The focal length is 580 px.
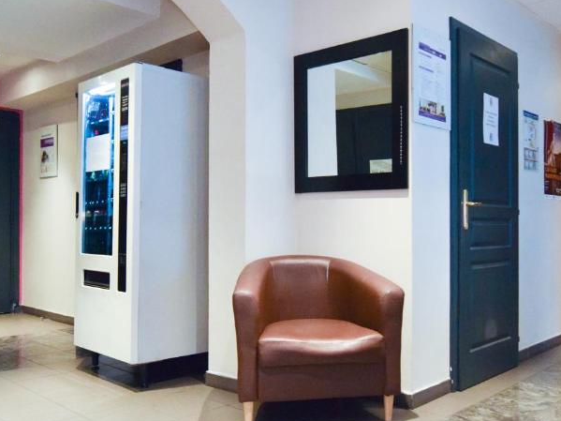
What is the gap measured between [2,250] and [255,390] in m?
5.10

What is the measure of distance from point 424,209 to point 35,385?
2714 mm

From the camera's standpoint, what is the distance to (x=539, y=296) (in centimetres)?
473

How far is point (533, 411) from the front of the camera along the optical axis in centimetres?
317

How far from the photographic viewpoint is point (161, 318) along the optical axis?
3.81 m

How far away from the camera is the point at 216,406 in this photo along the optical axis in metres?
3.30

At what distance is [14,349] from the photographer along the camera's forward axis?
4.83 m

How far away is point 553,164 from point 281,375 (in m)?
3.40

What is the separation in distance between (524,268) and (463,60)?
1791mm

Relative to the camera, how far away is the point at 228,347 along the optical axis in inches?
143

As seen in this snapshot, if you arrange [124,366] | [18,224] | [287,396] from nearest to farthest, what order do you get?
[287,396] → [124,366] → [18,224]

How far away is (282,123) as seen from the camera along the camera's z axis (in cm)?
381

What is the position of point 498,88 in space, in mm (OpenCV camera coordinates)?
(1545, -862, 4074)

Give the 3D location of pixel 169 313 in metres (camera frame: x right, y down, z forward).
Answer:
(-0.74, 0.69, 3.85)

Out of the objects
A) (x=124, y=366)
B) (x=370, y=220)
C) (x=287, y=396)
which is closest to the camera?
(x=287, y=396)

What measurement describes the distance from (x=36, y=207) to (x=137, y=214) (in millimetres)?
3656

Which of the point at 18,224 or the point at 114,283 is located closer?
the point at 114,283

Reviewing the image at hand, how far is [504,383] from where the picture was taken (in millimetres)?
3747

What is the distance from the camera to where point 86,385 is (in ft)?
12.2

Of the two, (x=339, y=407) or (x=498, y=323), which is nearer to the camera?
(x=339, y=407)

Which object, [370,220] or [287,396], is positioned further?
[370,220]

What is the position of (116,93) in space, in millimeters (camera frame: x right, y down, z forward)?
(-1111, -794, 3900)

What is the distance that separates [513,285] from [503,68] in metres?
1.57
